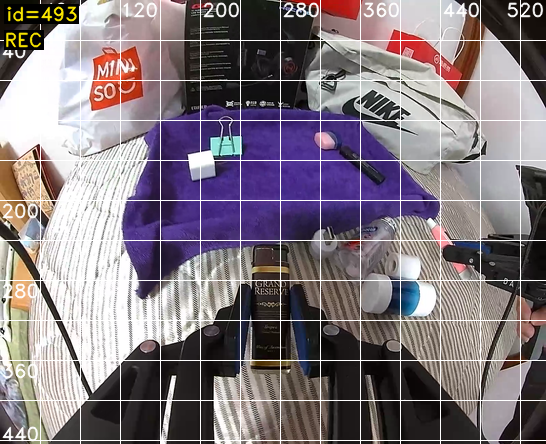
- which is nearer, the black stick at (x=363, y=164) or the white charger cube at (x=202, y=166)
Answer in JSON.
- {"estimate": "white charger cube"}
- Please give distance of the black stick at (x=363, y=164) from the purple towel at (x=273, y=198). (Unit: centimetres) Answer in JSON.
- {"estimate_cm": 15.5}
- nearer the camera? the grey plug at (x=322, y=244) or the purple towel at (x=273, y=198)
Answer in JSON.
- {"estimate": "grey plug"}
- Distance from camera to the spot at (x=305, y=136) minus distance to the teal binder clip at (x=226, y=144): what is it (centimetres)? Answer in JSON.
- {"estimate_cm": 5.7}
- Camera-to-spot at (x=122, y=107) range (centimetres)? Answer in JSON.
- {"estimate_cm": 20.6}
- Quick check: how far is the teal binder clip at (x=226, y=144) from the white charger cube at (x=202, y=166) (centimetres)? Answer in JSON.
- {"estimate_cm": 5.8}
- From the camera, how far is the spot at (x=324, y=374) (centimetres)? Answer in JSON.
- {"estimate_cm": 6.4}
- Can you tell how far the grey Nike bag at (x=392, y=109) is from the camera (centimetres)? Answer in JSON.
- {"estimate_cm": 27.2}
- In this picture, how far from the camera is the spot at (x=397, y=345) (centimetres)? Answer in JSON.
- {"estimate_cm": 6.1}
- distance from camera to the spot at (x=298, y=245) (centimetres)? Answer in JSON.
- {"estimate_cm": 20.5}
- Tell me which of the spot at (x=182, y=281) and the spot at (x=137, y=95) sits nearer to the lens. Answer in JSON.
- {"estimate": "spot at (x=182, y=281)"}
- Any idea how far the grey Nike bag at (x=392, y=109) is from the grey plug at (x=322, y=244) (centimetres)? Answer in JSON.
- {"estimate_cm": 29.9}
